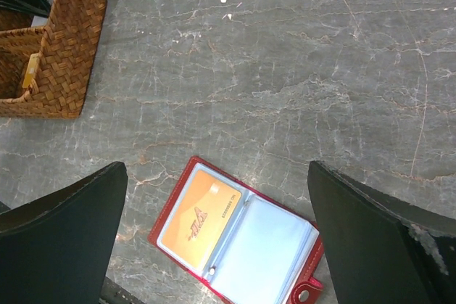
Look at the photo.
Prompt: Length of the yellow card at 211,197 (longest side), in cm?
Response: It measures roughly 8.5cm.

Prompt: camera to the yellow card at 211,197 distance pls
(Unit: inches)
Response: 12.3in or so.

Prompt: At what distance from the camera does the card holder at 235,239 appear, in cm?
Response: About 29.4cm from the camera.

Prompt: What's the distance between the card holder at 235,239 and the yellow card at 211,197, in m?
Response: That's roughly 0.046m.

